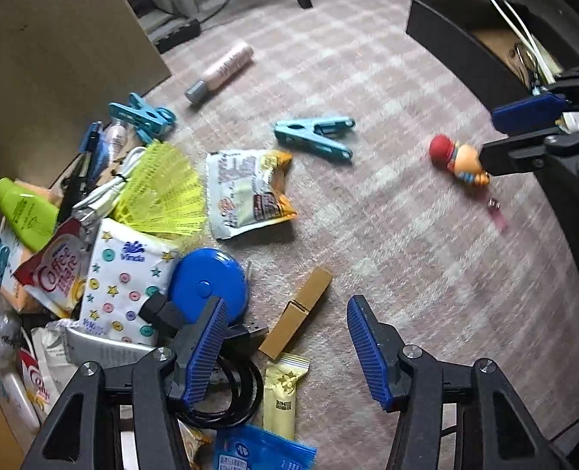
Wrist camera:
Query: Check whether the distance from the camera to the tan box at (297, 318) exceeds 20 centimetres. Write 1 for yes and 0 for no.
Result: 0
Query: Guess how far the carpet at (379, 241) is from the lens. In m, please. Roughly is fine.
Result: I'd estimate 0.16 metres.
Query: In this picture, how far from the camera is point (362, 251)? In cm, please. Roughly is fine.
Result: Somewhere near 16 centimetres.
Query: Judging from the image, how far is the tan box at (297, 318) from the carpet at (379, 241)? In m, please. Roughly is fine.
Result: 0.07 metres or so.
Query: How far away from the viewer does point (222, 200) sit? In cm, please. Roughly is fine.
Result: 17 centimetres.
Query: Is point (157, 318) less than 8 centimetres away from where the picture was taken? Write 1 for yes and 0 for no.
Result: 0
